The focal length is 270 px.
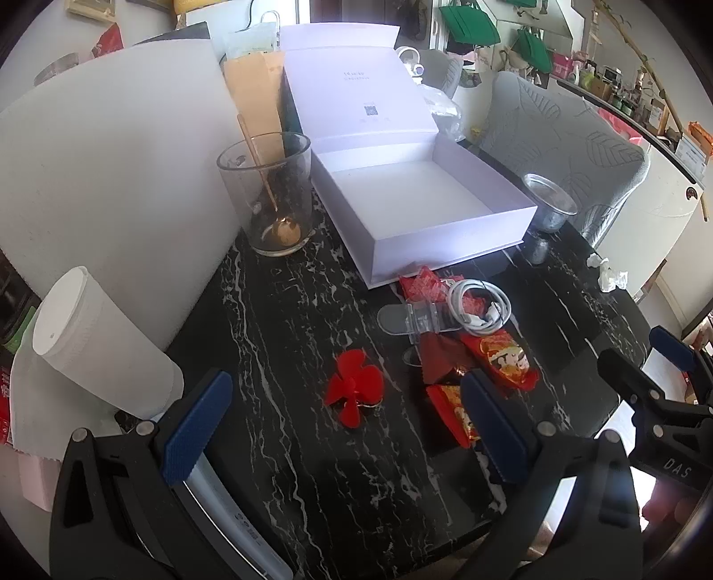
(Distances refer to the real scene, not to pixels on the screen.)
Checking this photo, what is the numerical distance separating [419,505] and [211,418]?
0.502 feet

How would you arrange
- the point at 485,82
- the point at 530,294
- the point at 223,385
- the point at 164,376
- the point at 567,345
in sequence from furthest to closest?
the point at 485,82 → the point at 530,294 → the point at 567,345 → the point at 164,376 → the point at 223,385

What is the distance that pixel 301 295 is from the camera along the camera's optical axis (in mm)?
251

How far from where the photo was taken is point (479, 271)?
27.0cm

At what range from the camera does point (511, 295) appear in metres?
0.25

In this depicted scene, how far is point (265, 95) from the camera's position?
0.982ft

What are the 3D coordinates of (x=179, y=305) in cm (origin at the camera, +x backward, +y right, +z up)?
(-22.4, -15.9, -1.8)

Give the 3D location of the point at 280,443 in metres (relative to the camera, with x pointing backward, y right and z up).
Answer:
(-0.169, -0.048, -0.112)

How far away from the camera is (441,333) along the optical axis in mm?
207

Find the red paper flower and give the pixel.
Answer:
[355,387]

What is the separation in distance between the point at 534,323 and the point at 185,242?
1.149 feet

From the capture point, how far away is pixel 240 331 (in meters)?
0.23

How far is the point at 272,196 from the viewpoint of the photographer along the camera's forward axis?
21.8 cm

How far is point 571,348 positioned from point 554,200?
0.25 metres

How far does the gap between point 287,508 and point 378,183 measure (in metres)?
0.39

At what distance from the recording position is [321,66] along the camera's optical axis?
0.35m

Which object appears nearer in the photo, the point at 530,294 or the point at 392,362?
the point at 392,362

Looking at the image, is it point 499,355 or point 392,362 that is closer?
point 499,355
